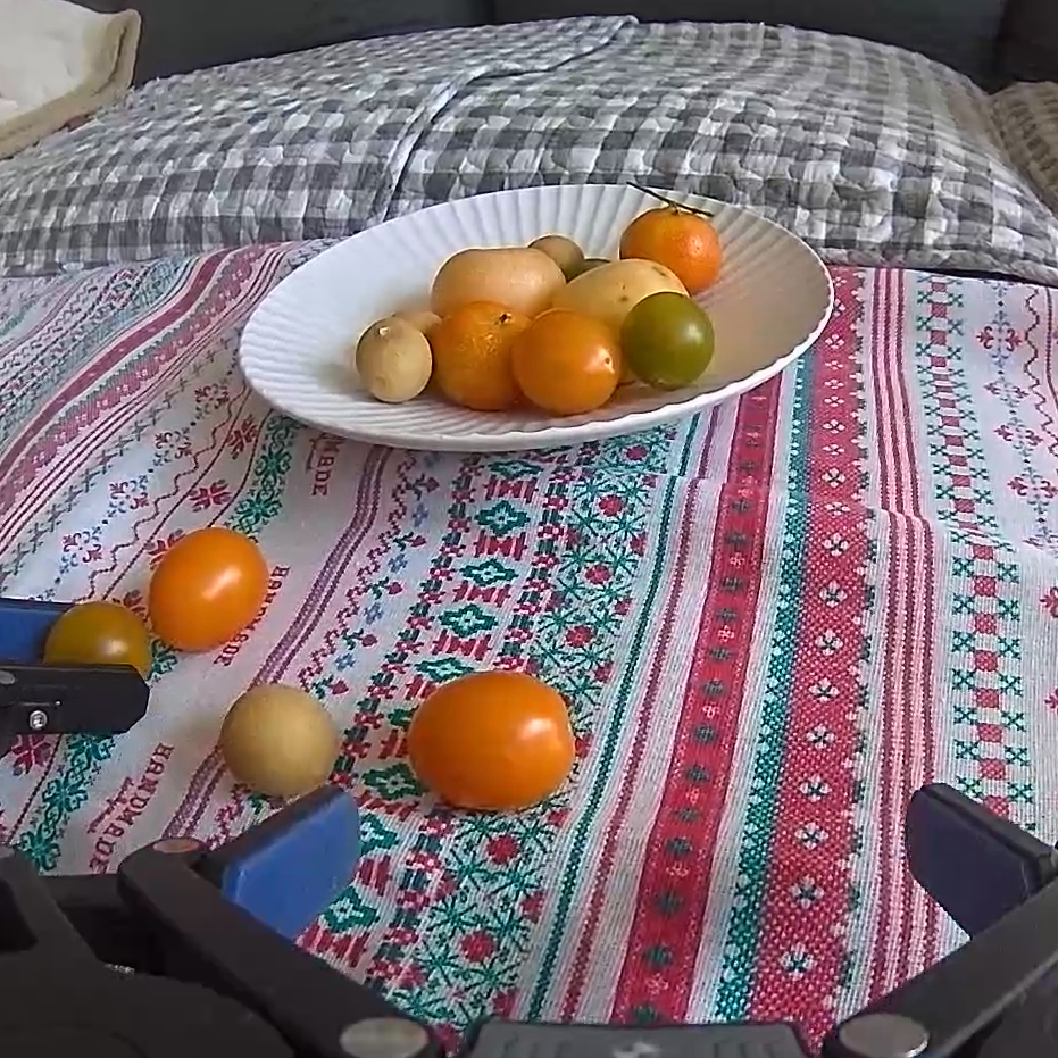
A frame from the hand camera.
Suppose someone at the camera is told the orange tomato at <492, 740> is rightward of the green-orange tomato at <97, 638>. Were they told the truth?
yes
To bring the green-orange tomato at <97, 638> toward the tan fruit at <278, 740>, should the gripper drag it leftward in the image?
no
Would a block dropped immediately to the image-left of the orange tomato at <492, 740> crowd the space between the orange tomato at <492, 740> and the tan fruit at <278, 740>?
yes
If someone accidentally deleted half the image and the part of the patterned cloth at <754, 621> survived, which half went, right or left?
left
